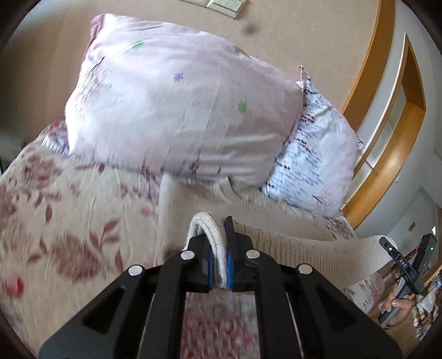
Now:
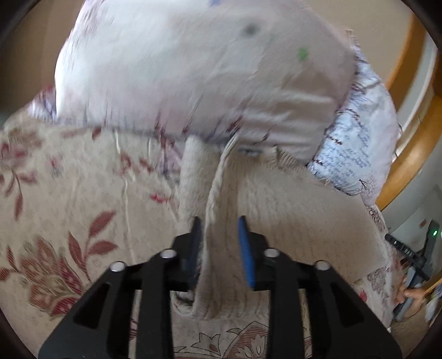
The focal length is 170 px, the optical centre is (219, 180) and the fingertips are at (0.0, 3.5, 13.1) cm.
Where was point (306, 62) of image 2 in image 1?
[245, 112]
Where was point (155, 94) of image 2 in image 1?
[142, 145]
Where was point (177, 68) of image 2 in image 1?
[155, 129]
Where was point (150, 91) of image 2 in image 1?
[138, 143]
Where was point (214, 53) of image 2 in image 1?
[178, 118]
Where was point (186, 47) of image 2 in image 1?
[160, 114]
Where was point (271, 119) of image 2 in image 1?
[221, 159]
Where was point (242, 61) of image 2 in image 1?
[196, 122]
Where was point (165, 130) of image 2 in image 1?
[149, 169]
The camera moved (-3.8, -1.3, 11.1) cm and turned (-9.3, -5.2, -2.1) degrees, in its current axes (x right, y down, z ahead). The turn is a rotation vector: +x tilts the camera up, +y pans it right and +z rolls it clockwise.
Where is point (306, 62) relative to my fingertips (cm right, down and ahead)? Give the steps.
Match in image 1: (245, 112)
Lens distortion: too large to triangulate
Estimated depth ≈ 17.6 cm
Right of the camera ≈ 12.4 cm
Down from the camera ≈ -17.0 cm
Offset = (right, down, depth) - fingertips = (12.4, -17.0, 17.6) - (0.0, 3.5, 13.1) = (12.4, -20.5, 4.5) cm
Between the fingers? no
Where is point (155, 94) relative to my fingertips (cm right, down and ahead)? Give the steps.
Match in image 1: (142, 145)
Lens distortion: too large to triangulate
Estimated depth ≈ 17.0 cm
Right of the camera ≈ -7.5 cm
Down from the camera ≈ -10.0 cm
Offset = (right, down, depth) - fingertips = (-7.5, -10.0, 17.0) - (0.0, 3.5, 13.1) = (-7.5, -13.5, 3.9) cm
Between the fingers? no
